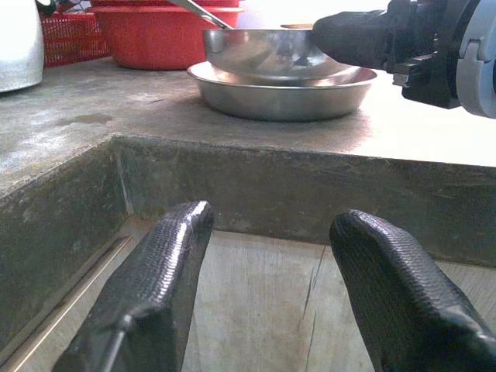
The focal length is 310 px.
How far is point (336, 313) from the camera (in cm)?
30.6
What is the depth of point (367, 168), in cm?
20.2
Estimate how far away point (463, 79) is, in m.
0.133
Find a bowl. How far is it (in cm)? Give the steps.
Location: (276, 54)
Edges: (275, 29), (275, 79)
Span in pixels = 79 - 29 = 50 px
Real span ≈ 3.6 cm
Depth = focal length · real span / span in pixels = 310 · 3.6 / 50 = 22.3 cm
